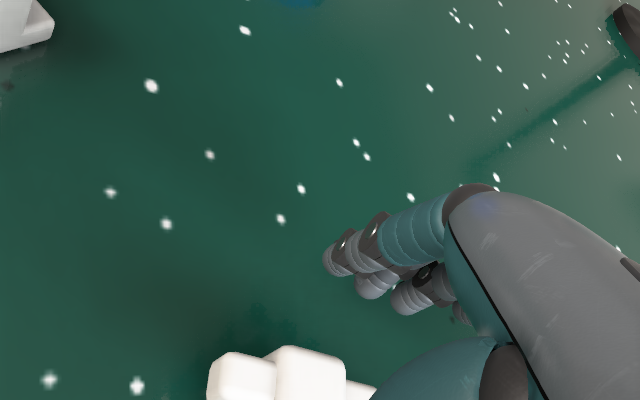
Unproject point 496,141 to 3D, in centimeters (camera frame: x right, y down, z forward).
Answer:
(13.5, -4.5, 42.5)

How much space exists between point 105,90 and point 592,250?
210mm

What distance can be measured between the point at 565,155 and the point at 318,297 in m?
0.32

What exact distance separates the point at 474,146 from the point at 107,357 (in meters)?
0.30

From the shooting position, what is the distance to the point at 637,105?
0.67 m

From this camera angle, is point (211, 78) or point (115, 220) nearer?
point (115, 220)

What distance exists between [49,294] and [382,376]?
0.14m

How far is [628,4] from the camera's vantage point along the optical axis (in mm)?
837

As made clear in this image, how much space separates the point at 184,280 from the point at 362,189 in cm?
12.3

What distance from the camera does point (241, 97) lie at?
0.955 ft

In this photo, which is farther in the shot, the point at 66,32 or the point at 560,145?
the point at 560,145

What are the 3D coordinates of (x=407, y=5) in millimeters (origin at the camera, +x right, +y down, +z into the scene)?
(71, -158, 453)

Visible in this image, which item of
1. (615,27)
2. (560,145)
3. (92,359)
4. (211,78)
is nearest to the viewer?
(92,359)

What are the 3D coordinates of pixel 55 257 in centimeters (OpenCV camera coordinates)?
(-9.4, 2.0, 19.8)

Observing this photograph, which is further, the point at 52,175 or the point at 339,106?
the point at 339,106

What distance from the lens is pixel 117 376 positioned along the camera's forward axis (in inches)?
7.48

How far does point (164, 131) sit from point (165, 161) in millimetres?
16

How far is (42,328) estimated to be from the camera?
184 millimetres

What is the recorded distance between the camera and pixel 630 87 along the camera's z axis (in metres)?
0.69

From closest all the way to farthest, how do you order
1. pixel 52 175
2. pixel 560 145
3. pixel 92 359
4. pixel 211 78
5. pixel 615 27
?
pixel 92 359, pixel 52 175, pixel 211 78, pixel 560 145, pixel 615 27

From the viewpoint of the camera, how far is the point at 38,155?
213 mm

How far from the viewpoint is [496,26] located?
0.54 m

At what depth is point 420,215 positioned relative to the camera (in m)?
0.15
